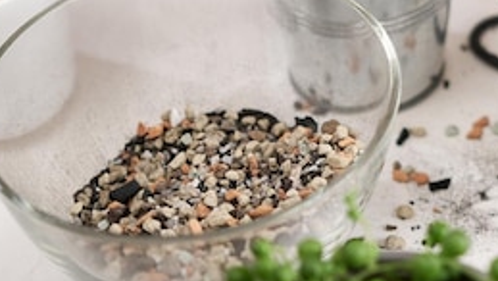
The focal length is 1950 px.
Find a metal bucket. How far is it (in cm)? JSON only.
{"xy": [397, 14], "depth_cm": 83.0}
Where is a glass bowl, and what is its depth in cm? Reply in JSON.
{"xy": [185, 127], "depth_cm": 81.7}
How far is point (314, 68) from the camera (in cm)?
83.6
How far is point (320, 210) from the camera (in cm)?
73.0
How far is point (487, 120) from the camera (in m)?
0.856
